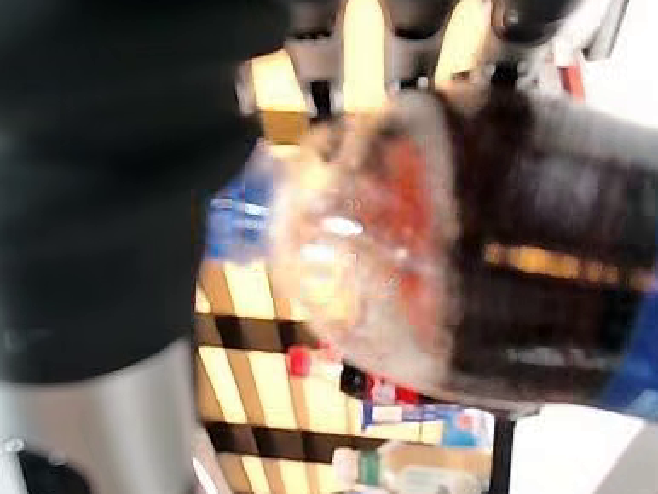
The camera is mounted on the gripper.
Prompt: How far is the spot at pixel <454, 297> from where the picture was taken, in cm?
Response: Close to 10.5 centimeters.

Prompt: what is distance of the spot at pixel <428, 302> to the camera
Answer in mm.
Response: It's roughly 106 millimeters from the lens.

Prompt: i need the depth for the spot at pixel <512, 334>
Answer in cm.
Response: 10.4 centimeters.

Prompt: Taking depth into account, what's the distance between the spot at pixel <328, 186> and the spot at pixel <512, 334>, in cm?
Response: approx 4.8 centimeters

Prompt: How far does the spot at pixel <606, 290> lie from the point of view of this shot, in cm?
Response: 10.2 centimeters.

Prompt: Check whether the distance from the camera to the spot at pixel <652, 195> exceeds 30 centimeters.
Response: no

